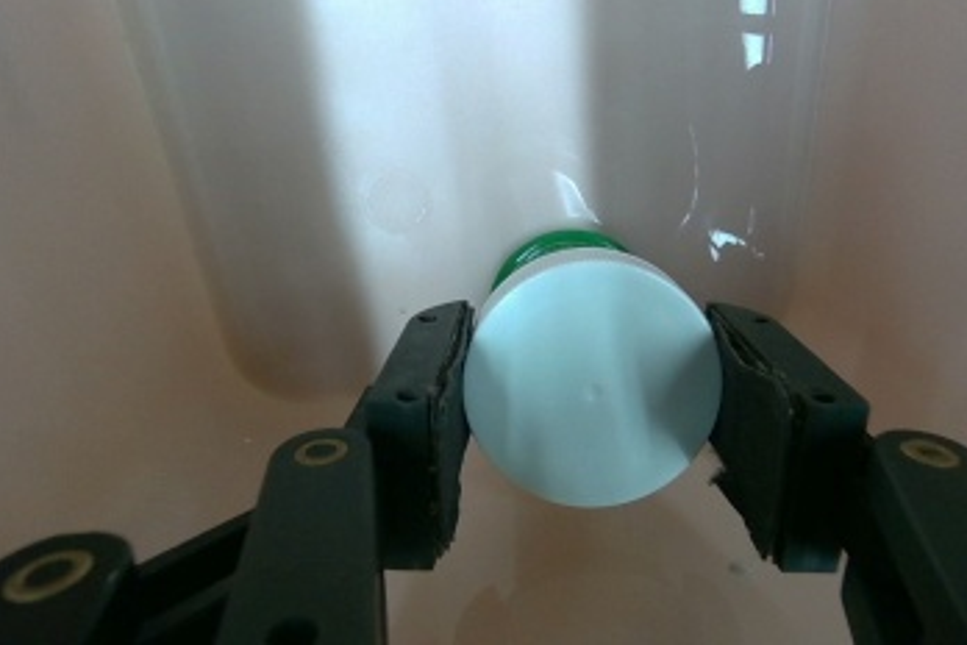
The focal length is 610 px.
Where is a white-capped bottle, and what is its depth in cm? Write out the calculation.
Pixel: (590, 396)
Edge pixels: (465, 376), (721, 376)
Apparent size = 721 - 465 = 256 px
Physical size: about 3.5 cm
Distance = focal length * physical size / apparent size = 610 * 3.5 / 256 = 8.3 cm
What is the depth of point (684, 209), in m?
0.143
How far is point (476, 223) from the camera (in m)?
0.141
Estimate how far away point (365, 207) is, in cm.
13.7
